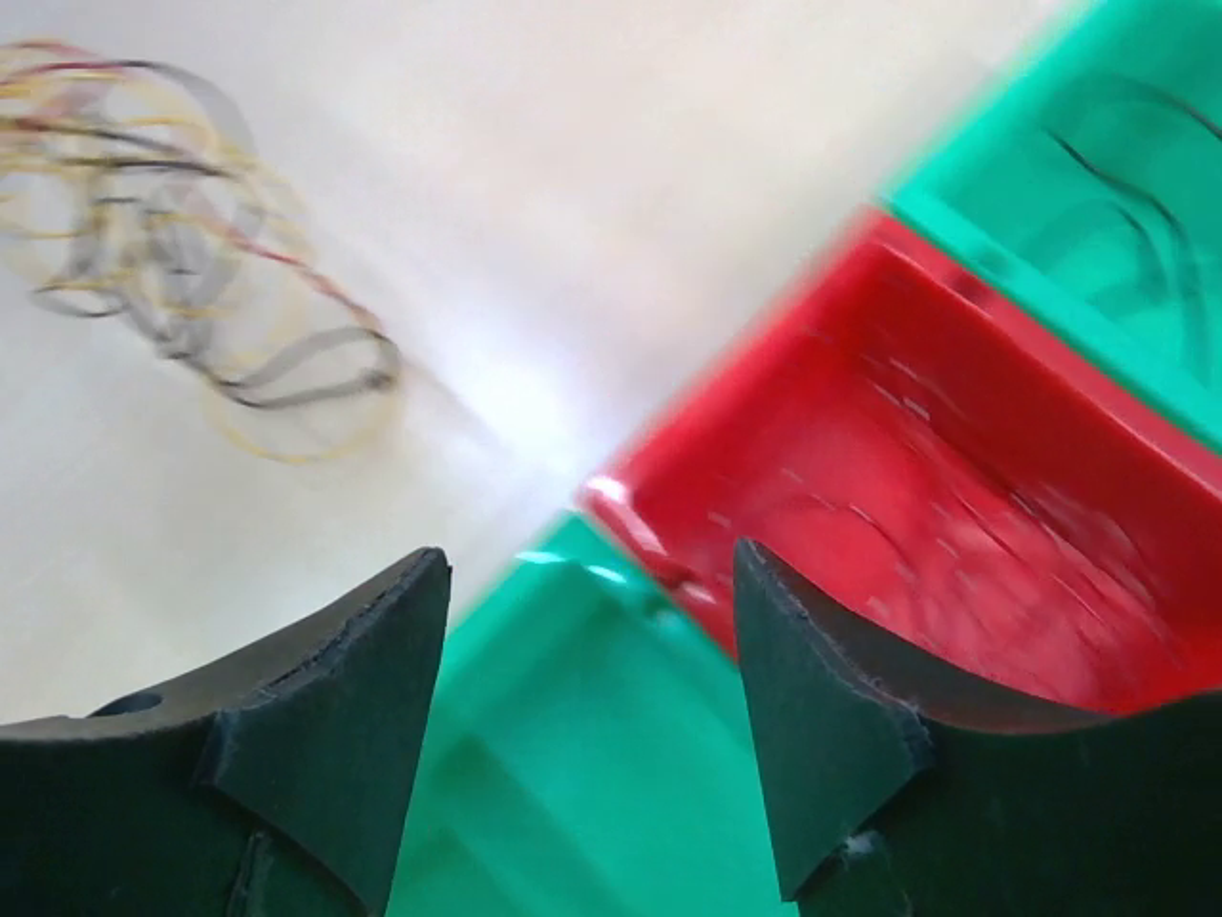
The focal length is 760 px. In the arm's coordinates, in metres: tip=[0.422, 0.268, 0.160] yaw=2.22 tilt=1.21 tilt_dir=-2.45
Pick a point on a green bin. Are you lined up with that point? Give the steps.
Green bin: at (587, 782)
Going straight down, the gripper lands at: (618, 601)
Offset right in the image ≈ -0.020 m
Offset up in the image ≈ -0.050 m
Image right, in the arm's axes = (cos(yaw), sin(yaw)) = (cos(2.22), sin(2.22)) = (-0.605, 0.797)
Image up, in the arm's axes = (-sin(yaw), cos(yaw)) = (-0.797, -0.605)
Move = offset right × image right + offset up × image up = -0.020 × (-0.605, 0.797) + (-0.050) × (-0.797, -0.605) = (0.052, 0.014) m
Goal = tip + move = (0.422, 0.268) + (0.052, 0.014) = (0.474, 0.282) m
Length of the move = √(0.052² + 0.014²) = 0.054 m
Lined up (within 0.02 m)? 0.054 ≥ 0.02, so no
